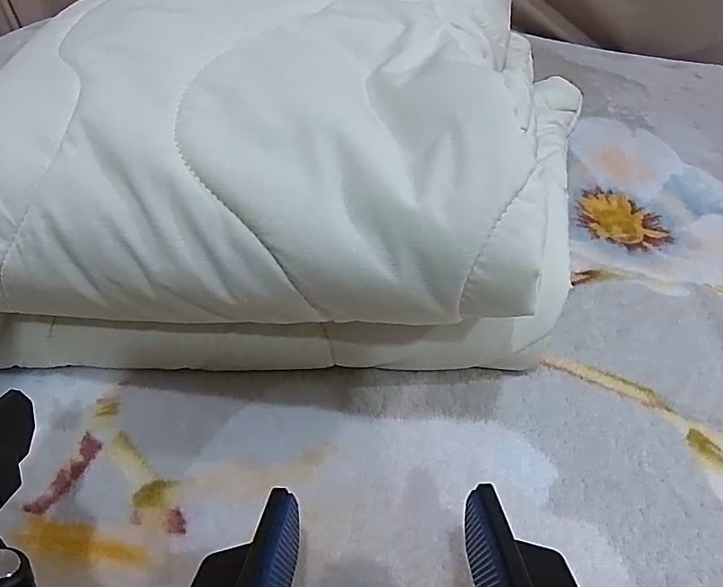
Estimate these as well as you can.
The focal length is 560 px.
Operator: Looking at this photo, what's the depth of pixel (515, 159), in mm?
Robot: 119 mm
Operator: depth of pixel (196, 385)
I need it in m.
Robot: 0.185 m
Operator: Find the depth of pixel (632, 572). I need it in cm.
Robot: 12.2 cm
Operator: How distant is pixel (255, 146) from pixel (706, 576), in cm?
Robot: 16.6 cm
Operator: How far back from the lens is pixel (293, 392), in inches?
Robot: 7.1 in
